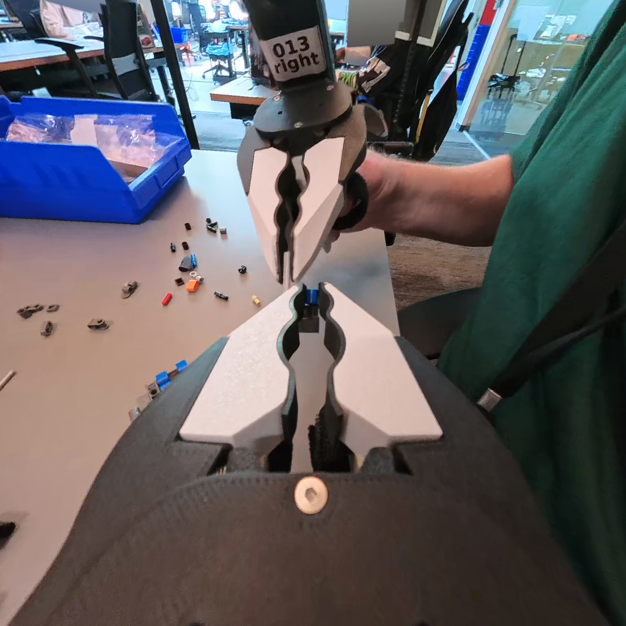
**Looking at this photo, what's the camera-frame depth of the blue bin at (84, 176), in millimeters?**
~319 mm

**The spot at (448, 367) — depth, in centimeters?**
~22.6 cm

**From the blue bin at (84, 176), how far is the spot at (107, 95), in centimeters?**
~213.5 cm

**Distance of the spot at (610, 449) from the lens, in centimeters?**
~11.8 cm

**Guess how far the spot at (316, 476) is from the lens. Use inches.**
~2.0 in

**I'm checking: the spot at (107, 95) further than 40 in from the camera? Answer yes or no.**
yes

